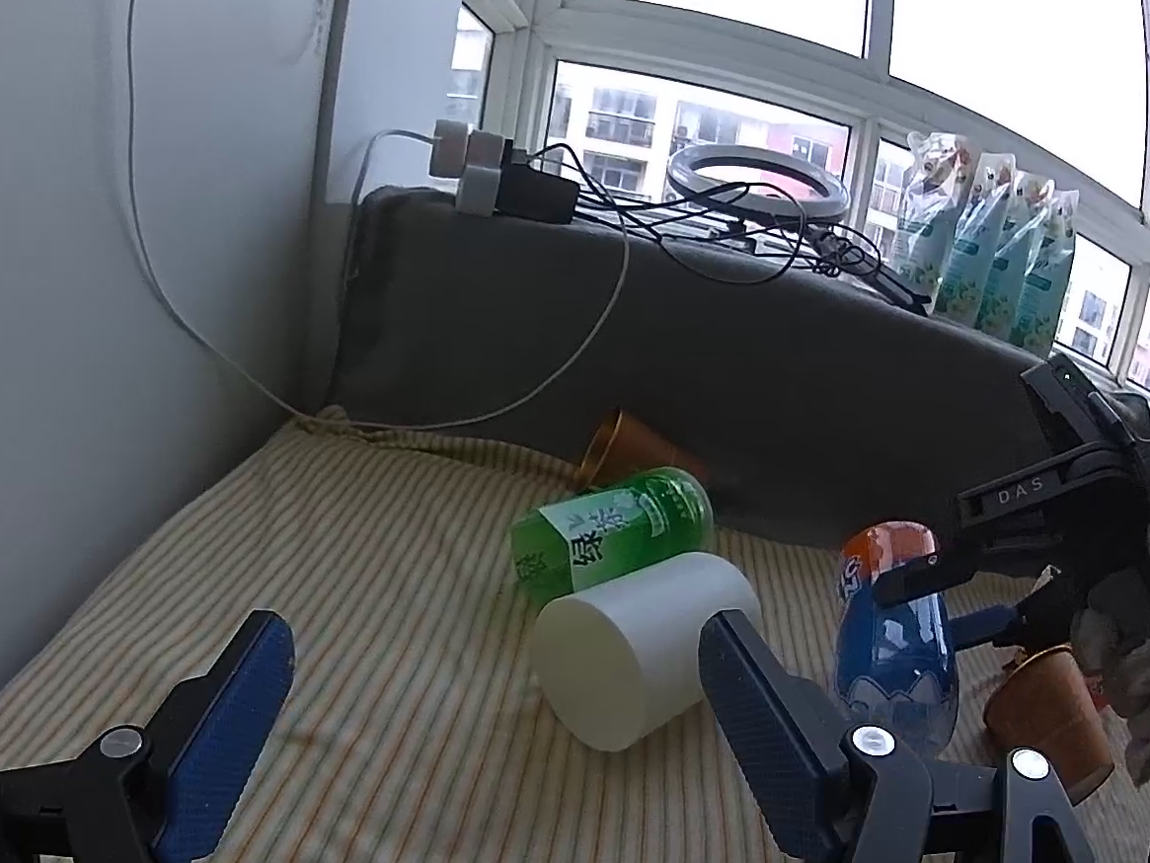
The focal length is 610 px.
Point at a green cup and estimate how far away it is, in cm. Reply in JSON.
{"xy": [607, 528], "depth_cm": 32.2}
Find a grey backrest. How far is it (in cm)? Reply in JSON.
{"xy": [753, 358], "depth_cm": 44.4}
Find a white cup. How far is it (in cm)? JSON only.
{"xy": [643, 656], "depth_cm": 22.4}
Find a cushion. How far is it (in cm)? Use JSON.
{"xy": [361, 735], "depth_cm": 24.0}
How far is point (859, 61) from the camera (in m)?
0.87
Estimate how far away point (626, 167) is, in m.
1.13
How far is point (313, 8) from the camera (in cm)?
39.0
